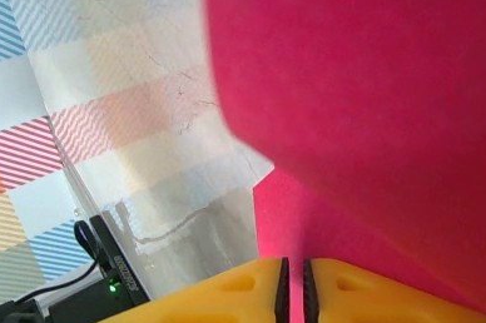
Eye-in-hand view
how far left or right do the fingers have to go to be in line with the pink paper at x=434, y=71
It comes to 0.6 inches to the right.
Distance of the pink paper from the lens?
It's about 2.3 inches away.
Where does the pink paper lie vertically with respect to the gripper's line of approach, according to the wrist camera?
Offset is 2.0 inches up.
